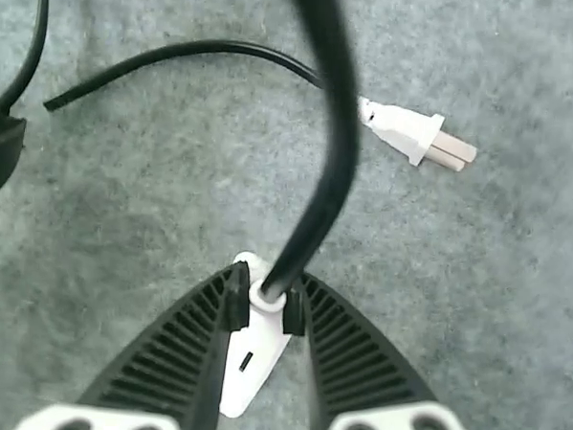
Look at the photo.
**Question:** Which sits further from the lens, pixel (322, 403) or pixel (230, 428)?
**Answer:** Pixel (230, 428).

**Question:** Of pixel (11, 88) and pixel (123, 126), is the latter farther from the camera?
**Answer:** Yes.

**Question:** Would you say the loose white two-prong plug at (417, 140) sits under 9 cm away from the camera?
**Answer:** No.

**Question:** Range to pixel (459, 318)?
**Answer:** 16.4 cm.

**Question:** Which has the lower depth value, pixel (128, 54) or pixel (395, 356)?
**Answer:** Pixel (395, 356).

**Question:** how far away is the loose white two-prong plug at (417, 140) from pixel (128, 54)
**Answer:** 12.0 cm.

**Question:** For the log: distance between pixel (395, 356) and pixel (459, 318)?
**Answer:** 8.4 cm.

